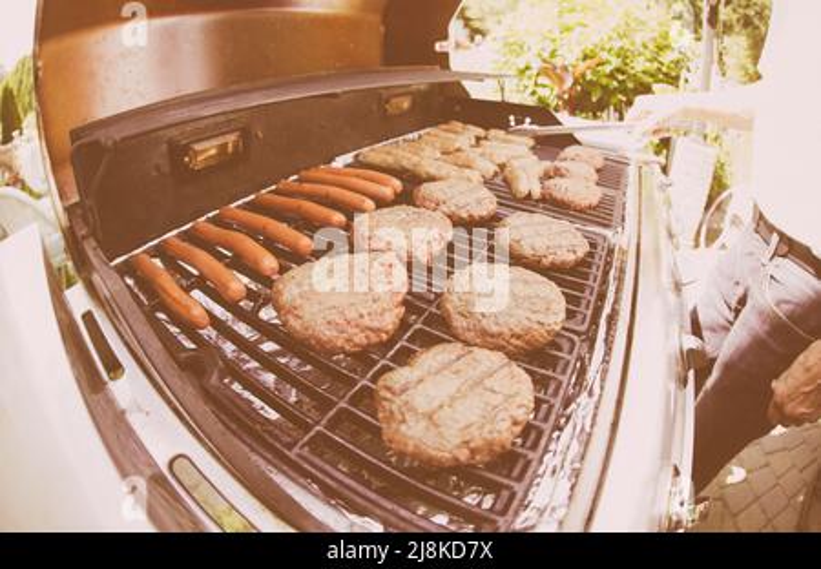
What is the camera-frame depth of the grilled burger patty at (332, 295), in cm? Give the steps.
Opposite edges: (270, 293), (407, 293)
Real size across the line of sight ≈ 11.6 cm
Size in the image = 407 − 270 = 137 px
Focal length ≈ 740 px
Depth = focal length × real size / size in the image = 740 × 11.6 / 137 = 62.7 cm
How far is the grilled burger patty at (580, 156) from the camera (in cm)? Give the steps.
Opposite edges: (559, 152), (604, 164)
Real size across the line of sight ≈ 6.5 cm
Size in the image = √((604 − 559)² + (164 − 152)²) = 47 px
Depth = focal length × real size / size in the image = 740 × 6.5 / 47 = 102.3 cm
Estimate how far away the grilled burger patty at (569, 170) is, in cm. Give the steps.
Opposite edges: (547, 170), (598, 177)
Real size across the line of sight ≈ 6.7 cm
Size in the image = √((598 − 547)² + (177 − 170)²) = 51 px
Depth = focal length × real size / size in the image = 740 × 6.7 / 51 = 97.2 cm
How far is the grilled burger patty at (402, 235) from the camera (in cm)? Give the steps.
Opposite edges: (353, 219), (451, 240)
Real size across the line of sight ≈ 10.0 cm
Size in the image = √((451 − 353)² + (240 − 219)²) = 100 px
Depth = focal length × real size / size in the image = 740 × 10.0 / 100 = 74.0 cm
